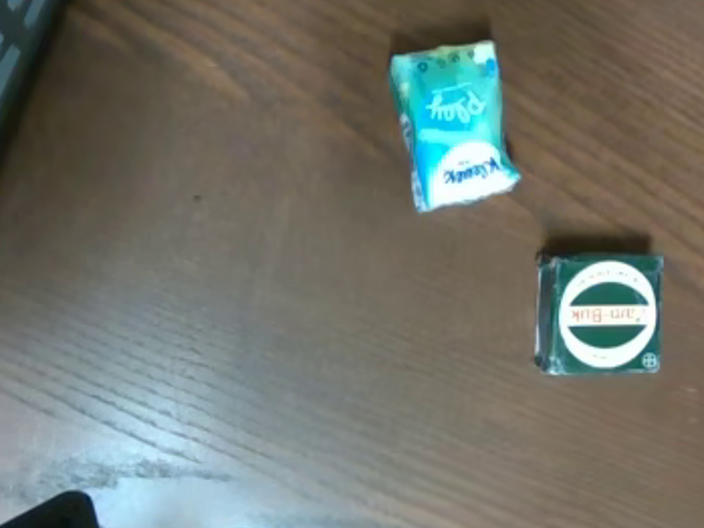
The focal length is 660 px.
The nearer to the camera, of pixel <434, 85> and pixel <702, 164>, is pixel <434, 85>.
The depth of pixel <688, 313> is 36.2 cm.
Pixel <47, 206> lies at a distance from pixel <702, 164> of about 35.0 cm.
